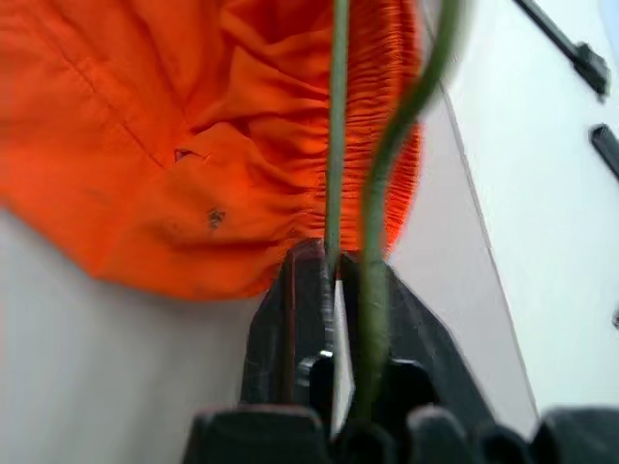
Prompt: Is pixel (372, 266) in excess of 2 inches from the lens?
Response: Yes.

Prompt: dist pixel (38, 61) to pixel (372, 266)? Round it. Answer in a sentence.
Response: The distance is about 6 inches.

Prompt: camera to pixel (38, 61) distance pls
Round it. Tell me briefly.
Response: Depth: 6 inches.

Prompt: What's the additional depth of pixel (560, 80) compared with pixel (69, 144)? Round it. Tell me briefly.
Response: Around 11 inches, I think.

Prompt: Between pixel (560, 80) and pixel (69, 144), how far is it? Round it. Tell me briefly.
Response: Best guess: 20 inches.

